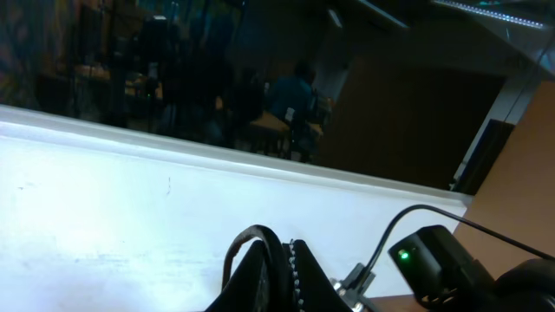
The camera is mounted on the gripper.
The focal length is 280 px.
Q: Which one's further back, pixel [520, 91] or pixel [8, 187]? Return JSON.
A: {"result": "pixel [520, 91]"}
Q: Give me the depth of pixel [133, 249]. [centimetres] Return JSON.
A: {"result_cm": 51.5}
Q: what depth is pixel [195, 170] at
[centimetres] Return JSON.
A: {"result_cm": 50.0}
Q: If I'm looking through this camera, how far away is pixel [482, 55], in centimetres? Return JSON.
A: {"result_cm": 83.7}
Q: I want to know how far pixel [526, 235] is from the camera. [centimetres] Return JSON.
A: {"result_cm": 75.5}
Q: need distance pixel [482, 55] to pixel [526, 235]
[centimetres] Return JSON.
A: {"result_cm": 52.9}
